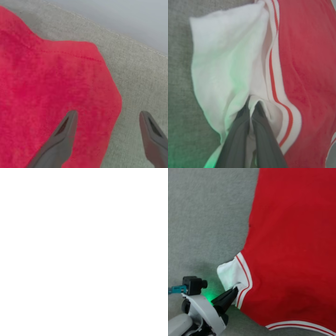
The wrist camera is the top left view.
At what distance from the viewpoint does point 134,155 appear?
167 mm

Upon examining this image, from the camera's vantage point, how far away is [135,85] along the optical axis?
192 millimetres

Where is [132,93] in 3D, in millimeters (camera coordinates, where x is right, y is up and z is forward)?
(60, -12, 189)

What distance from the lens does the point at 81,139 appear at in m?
0.17

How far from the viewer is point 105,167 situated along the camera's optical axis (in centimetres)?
16.3

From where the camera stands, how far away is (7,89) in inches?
6.78

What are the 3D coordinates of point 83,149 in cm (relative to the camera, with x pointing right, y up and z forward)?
(-0.1, -6.9, 16.6)

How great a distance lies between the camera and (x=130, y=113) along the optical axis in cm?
18.1

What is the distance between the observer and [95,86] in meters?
0.17

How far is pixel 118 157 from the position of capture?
166 mm

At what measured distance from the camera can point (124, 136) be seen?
6.78 inches

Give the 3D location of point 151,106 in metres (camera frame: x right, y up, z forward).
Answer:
(0.083, -0.028, 0.185)
